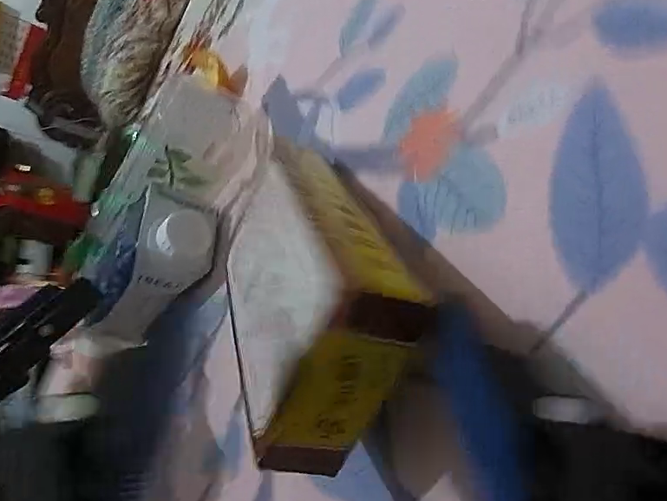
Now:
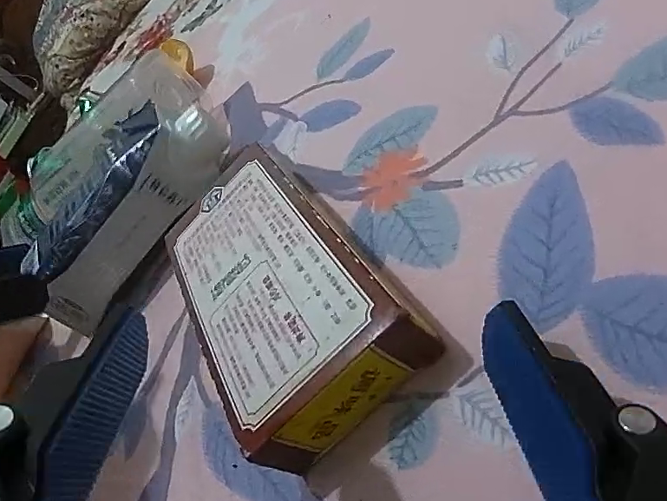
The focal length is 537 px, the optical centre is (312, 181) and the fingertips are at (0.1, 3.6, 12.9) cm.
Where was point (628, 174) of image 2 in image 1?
out of view
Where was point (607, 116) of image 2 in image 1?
[631, 20]
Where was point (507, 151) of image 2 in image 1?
[537, 84]
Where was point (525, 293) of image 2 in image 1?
[582, 239]
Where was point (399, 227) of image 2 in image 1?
[444, 194]
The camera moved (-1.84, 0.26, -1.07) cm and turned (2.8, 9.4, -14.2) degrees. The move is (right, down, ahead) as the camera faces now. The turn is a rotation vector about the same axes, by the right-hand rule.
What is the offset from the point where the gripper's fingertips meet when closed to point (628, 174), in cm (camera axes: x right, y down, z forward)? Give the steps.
Match in image 1: out of view, so can't triangulate
Depth by eye: about 13.1 cm
Right of the camera: about 8.8 cm
Down from the camera: about -0.2 cm
Offset = (right, down, depth) - fingertips = (8.8, -0.2, 13.1) - (0.1, 3.6, 12.9) = (8.7, -3.8, 0.2) cm
Between the fingers? no
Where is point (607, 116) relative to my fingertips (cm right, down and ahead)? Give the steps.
Match in image 1: (631, 20)
Lens distortion: too large to triangulate
Depth by eye: about 14.6 cm
Right of the camera: about 9.1 cm
Down from the camera: about -2.0 cm
Offset = (right, down, depth) - fingertips = (9.1, -2.0, 14.6) - (0.1, 3.6, 12.9) = (9.0, -5.6, 1.7) cm
Between the fingers? no
